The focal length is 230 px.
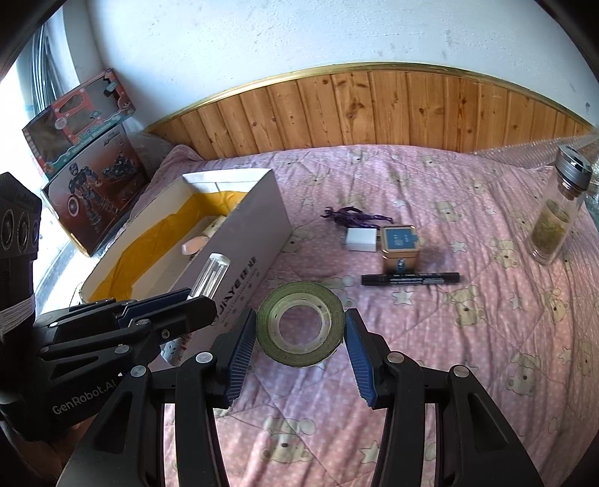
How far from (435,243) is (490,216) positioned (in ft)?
0.480

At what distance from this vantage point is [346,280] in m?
0.301

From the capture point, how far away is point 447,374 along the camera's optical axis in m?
0.065

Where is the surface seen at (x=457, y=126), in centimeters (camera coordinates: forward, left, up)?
(40.9, -39.5, 31.9)

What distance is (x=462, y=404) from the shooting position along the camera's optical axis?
47mm

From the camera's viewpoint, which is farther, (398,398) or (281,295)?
(281,295)

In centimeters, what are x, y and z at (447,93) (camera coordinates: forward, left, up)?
(36.0, -35.2, 37.8)

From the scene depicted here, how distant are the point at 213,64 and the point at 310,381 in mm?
788

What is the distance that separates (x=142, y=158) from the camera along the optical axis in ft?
2.490

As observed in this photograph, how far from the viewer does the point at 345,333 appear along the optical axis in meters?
0.113

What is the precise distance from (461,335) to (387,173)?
1.150 ft

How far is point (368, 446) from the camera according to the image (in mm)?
159

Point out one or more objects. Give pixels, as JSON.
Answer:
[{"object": "tape roll", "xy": [300, 324]}]

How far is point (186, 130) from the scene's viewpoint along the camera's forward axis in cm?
68.6

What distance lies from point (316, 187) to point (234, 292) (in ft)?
0.950

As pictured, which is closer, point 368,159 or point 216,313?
point 216,313

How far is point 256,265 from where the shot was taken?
0.310 metres

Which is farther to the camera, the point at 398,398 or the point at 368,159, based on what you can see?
the point at 368,159
